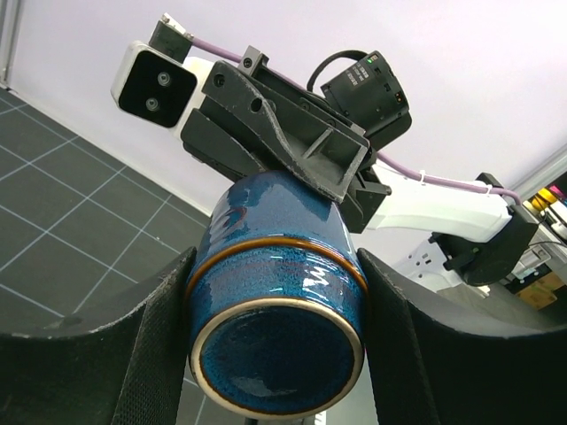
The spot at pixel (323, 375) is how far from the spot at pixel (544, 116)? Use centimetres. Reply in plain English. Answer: Straight-line distance, the spot at pixel (544, 116) to the spot at pixel (323, 375): 75.7 centimetres.
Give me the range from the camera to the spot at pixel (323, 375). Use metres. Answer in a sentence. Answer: In camera coordinates, the spot at pixel (323, 375) has a depth of 0.104 metres.
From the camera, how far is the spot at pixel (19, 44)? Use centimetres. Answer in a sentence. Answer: From the lens, the spot at pixel (19, 44) is about 68.3 centimetres away.
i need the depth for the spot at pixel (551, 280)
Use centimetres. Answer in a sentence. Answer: The distance between the lens and the spot at pixel (551, 280) is 434.9 centimetres.
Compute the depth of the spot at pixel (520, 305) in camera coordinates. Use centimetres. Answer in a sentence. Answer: The distance from the camera to the spot at pixel (520, 305) is 419.9 centimetres.
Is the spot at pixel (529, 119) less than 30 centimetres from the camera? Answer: no
